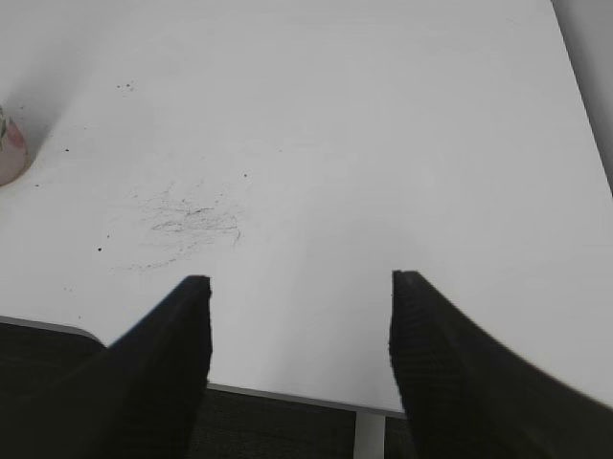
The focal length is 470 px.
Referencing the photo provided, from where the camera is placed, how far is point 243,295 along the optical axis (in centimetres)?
37.2

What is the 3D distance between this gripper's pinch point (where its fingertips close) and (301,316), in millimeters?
250

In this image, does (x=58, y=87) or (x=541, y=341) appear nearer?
(x=541, y=341)

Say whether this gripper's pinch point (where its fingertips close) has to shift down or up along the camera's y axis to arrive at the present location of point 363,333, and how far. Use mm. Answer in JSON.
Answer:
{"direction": "down", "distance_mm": 68}

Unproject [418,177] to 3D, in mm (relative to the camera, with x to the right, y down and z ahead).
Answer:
(105, -33, 450)

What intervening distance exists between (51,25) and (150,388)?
0.590 metres

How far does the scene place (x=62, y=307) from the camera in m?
0.355

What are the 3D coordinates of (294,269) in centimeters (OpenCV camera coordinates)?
(-1.2, 4.8, 38.8)

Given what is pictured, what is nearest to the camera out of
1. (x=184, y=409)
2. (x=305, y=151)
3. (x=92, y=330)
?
(x=184, y=409)

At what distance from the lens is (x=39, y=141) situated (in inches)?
17.54

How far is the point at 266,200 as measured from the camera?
42.6cm

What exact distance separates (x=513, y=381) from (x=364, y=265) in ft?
1.053

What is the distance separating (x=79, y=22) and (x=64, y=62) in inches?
2.83

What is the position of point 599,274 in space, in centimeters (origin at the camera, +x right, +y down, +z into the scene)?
(24.6, 5.4, 40.1)

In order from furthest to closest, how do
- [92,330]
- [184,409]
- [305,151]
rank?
[305,151] > [92,330] > [184,409]

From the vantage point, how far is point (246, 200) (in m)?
0.425

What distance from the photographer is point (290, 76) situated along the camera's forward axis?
522 millimetres

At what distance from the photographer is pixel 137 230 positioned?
39.8 cm

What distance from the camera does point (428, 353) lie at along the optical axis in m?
0.092

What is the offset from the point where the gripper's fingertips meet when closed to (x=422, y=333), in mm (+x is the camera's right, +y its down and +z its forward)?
(24, -1, -26)

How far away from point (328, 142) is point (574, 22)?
15.79 inches

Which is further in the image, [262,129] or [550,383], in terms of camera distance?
[262,129]

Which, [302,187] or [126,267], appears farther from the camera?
[302,187]

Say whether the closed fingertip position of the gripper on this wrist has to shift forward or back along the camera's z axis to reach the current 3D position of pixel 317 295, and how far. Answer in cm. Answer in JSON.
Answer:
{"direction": "forward", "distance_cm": 25.5}

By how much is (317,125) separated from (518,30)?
311mm

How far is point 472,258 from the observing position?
40.3 cm

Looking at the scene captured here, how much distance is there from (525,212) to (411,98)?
172 millimetres
